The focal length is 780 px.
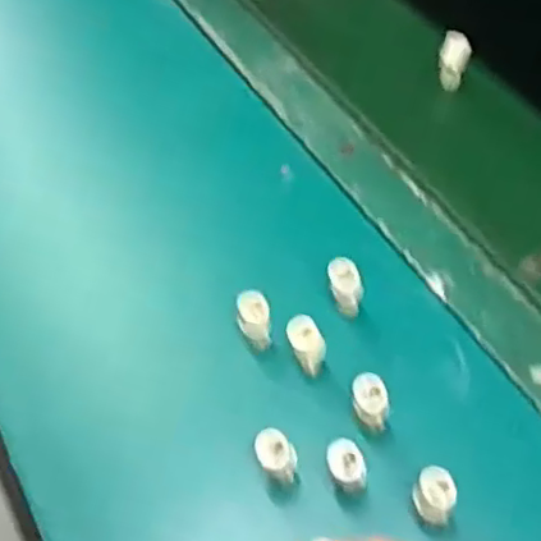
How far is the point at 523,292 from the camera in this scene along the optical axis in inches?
22.10

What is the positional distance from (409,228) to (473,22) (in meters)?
0.434

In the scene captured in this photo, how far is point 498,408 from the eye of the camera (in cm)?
51.0

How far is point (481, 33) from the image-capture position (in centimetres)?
90.7

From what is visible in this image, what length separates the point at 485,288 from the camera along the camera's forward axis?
22.01 inches

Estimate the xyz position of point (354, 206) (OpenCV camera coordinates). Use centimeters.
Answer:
(6.7, -5.0, 61.4)

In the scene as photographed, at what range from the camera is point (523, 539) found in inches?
18.06

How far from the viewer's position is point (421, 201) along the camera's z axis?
0.614 metres

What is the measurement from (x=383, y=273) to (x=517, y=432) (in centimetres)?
14.8

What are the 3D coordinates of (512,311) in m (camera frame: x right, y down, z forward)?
(0.170, 0.028, 0.548)

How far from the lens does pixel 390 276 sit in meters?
0.573

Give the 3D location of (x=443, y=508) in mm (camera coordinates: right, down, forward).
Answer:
(97, 133, 438)

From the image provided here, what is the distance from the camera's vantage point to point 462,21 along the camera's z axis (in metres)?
0.940

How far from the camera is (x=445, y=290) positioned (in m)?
0.561
